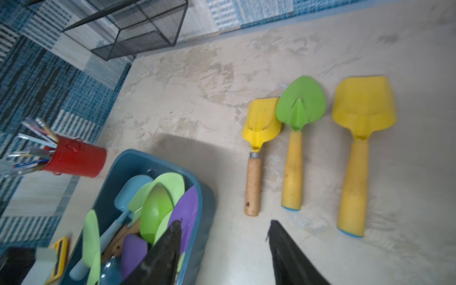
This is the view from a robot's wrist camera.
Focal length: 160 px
[request] If the large yellow shovel at (362, 106) were pushed sideways until it fit snugly against the small yellow shovel at (254, 173), which way would it travel in the photo, left or right?
[reply] left
[request] Suppose the photo is turned upside down. Does the small yellow shovel at (254, 173) end up nearer the top than the large yellow shovel at (362, 106)?
[reply] yes
[request] Tap the small yellow shovel at (254, 173) on its side nearest the large yellow shovel at (362, 106). Does it scoot left or right as the camera sees it?
[reply] left
